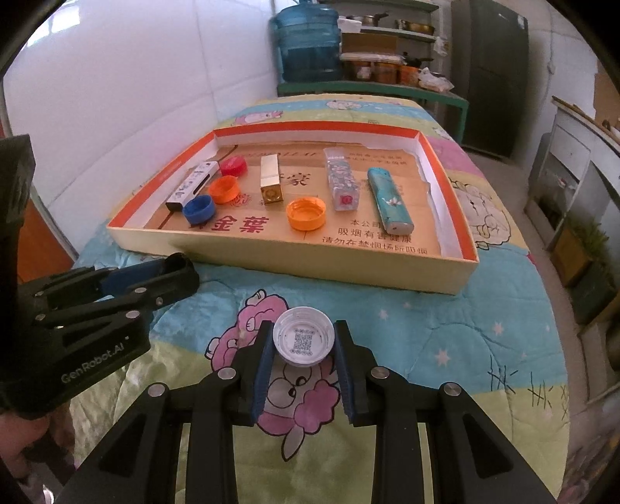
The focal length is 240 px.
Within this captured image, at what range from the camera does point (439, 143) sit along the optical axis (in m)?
0.302

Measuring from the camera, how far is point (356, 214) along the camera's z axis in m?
0.189

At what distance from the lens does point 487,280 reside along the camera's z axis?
0.138 metres

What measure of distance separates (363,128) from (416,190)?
0.409 feet

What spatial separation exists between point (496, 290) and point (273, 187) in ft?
0.640

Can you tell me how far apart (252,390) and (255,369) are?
0.011 metres

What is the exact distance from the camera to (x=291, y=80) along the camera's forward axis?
80.1cm

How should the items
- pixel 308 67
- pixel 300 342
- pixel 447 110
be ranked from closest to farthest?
pixel 300 342 < pixel 308 67 < pixel 447 110

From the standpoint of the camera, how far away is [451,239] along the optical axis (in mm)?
149

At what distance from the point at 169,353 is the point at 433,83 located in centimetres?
114.3

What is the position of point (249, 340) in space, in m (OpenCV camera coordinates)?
(-0.032, 0.043, 0.129)

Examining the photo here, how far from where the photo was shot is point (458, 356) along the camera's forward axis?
4.28 inches

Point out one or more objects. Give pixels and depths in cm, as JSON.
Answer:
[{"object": "white cap", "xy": [303, 341], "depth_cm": 11.4}]

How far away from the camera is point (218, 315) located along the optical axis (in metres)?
0.140

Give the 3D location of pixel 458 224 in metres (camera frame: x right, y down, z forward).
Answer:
(0.106, -0.028, 0.139)

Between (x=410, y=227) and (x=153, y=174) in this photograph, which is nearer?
(x=410, y=227)

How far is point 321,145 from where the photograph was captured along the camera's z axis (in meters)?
0.285

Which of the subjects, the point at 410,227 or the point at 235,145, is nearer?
the point at 410,227
